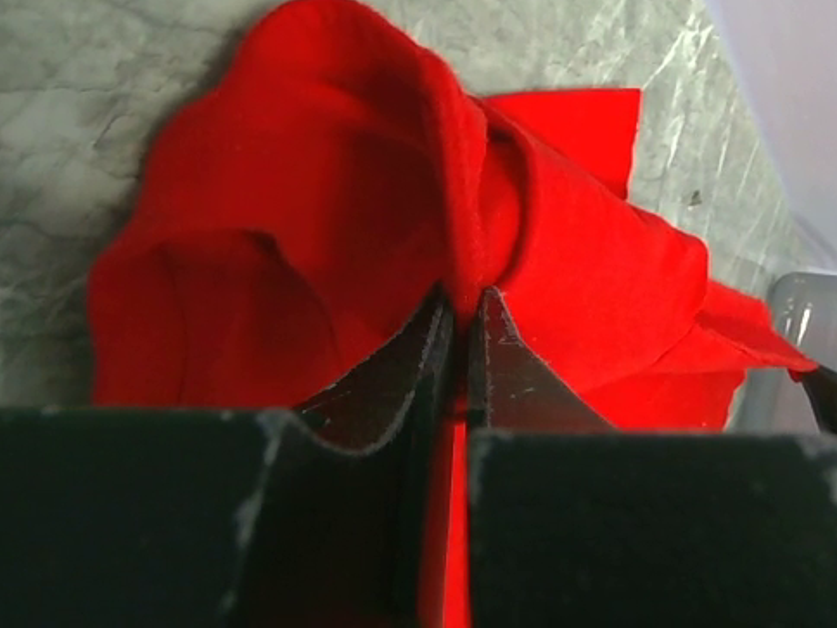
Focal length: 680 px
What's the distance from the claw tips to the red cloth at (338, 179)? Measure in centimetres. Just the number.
3.9
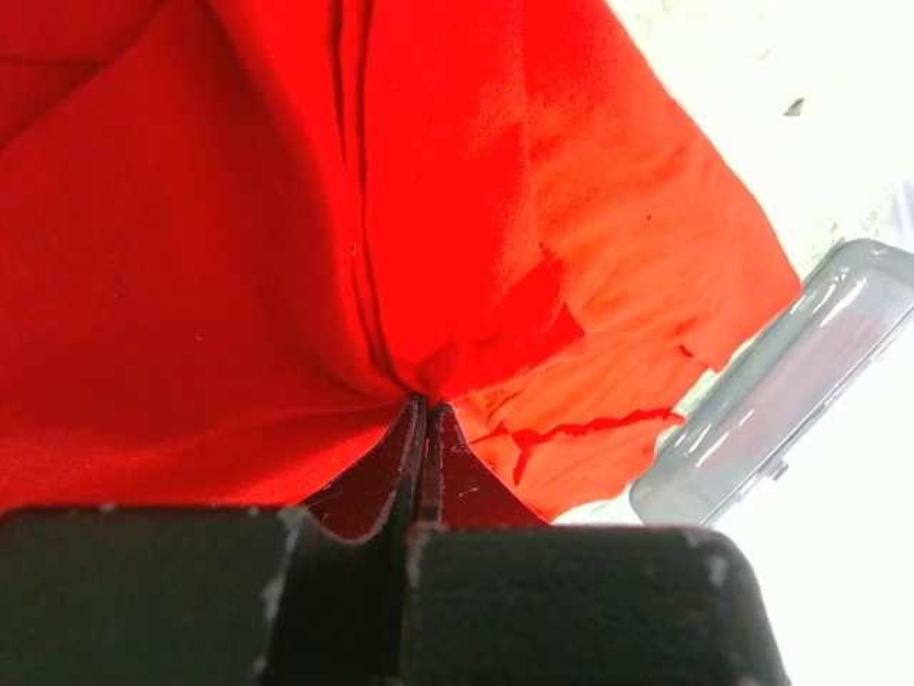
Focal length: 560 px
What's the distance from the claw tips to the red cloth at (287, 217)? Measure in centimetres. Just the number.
6.3
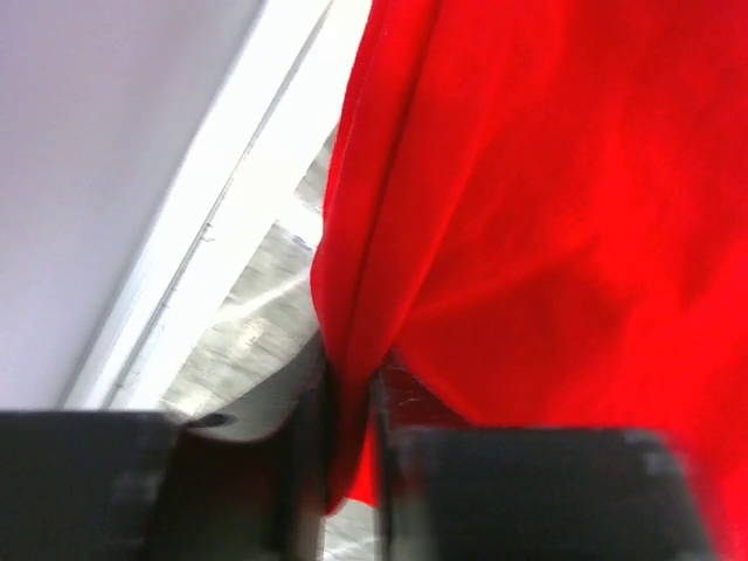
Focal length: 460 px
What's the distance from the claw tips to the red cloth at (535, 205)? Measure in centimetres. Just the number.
6.9
